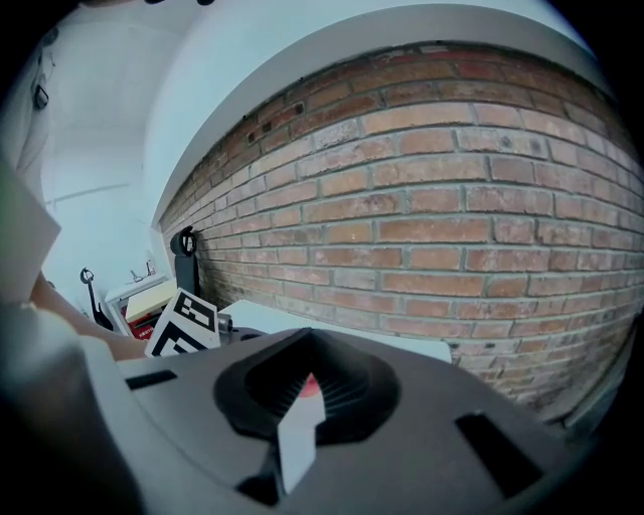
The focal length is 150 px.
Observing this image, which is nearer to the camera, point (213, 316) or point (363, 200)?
point (213, 316)

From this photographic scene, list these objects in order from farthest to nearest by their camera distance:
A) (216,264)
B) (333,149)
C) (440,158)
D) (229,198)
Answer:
(216,264)
(229,198)
(333,149)
(440,158)

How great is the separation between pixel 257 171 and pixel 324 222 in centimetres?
28.3

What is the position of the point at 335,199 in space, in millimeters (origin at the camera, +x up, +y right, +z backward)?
(132, 37, -336)

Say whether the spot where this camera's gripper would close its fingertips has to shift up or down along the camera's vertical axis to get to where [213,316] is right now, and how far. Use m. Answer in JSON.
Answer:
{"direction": "down", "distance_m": 0.023}

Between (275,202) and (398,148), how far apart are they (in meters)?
0.34

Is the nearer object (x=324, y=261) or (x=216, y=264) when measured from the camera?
(x=324, y=261)

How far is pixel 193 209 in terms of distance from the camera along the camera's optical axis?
0.73 metres

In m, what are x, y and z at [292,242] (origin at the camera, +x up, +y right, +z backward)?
(0.040, -0.078, -0.431)

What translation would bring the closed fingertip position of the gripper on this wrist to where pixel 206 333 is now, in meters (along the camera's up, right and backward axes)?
(-0.027, -0.111, -0.022)

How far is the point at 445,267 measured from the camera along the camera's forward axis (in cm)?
25.8

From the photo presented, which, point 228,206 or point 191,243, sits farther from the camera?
point 191,243

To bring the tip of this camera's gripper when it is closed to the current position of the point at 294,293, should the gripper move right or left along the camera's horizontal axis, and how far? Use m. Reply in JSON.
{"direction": "left", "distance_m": 0.075}

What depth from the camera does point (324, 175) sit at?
331 mm

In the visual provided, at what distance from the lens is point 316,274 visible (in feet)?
1.38

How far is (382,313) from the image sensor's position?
0.35 meters

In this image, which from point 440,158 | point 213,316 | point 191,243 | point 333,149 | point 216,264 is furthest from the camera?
point 191,243

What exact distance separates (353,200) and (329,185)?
0.224 feet

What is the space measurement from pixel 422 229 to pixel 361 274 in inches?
6.51

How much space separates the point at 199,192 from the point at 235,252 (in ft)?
1.40

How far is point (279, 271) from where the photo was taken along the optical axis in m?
0.49

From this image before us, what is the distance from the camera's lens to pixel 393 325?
34.7 cm

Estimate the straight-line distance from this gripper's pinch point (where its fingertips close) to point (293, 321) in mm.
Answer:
414

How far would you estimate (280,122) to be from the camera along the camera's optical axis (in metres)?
0.34

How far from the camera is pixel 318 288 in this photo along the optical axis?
1.409 ft

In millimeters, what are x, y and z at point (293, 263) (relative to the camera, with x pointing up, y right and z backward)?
(-18, -78, -450)

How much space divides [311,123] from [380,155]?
7.56 inches
